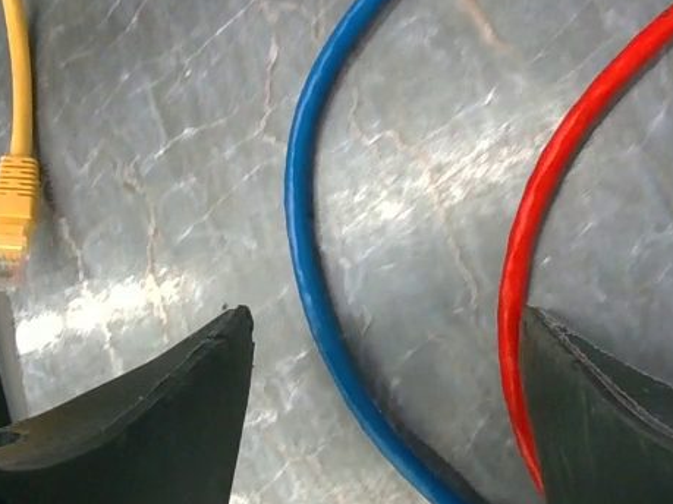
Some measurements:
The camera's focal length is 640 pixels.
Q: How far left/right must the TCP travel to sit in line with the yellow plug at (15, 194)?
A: Left: 4.7 in.
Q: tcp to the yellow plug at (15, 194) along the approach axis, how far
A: 2.3 in.
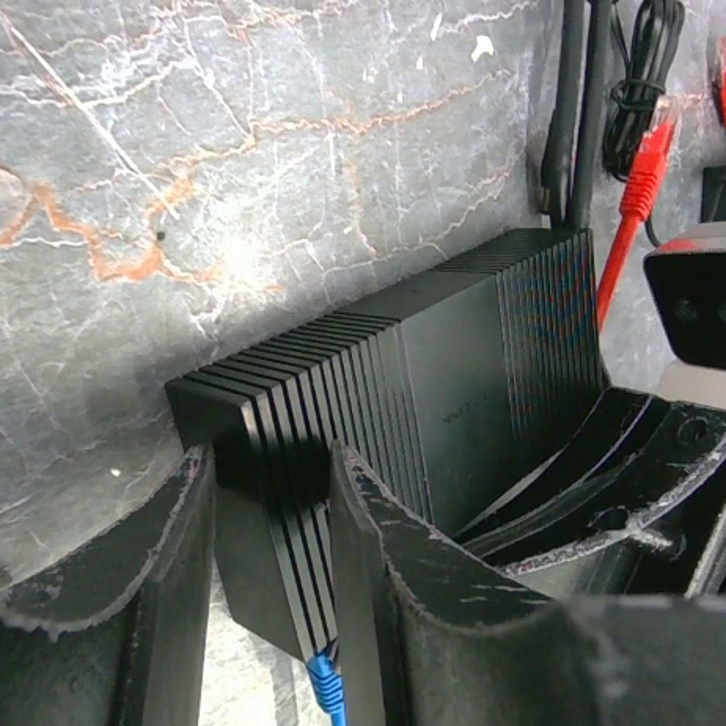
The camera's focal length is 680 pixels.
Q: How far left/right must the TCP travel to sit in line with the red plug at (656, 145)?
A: Right: 5.3 in.
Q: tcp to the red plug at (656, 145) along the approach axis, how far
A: 5.2 in.
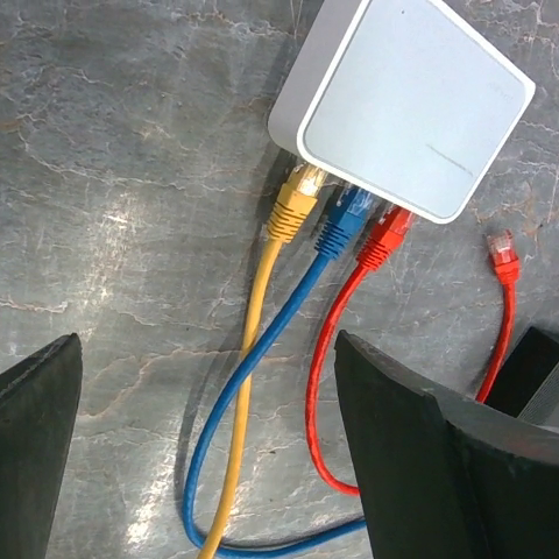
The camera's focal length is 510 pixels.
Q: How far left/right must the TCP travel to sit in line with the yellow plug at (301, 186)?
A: Right: 1.4 in.
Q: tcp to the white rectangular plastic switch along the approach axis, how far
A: 3.4 in.
